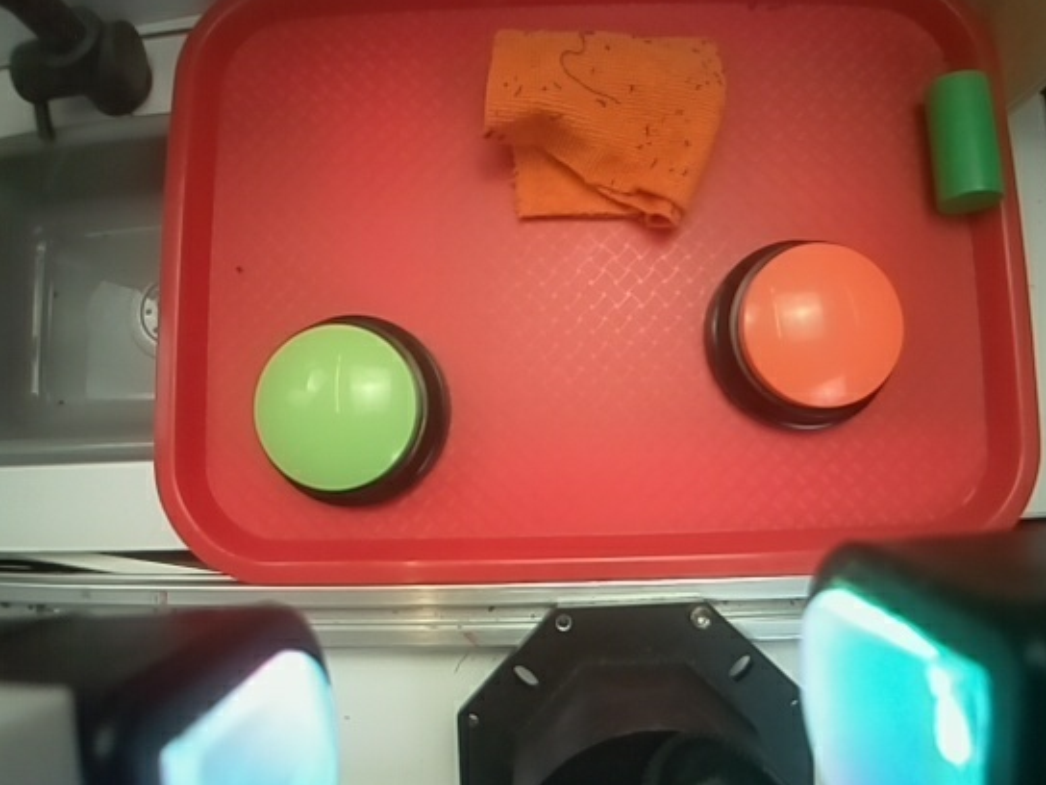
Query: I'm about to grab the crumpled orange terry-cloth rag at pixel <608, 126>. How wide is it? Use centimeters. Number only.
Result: 10.0
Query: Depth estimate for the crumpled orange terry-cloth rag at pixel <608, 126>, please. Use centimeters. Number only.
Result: 27.6
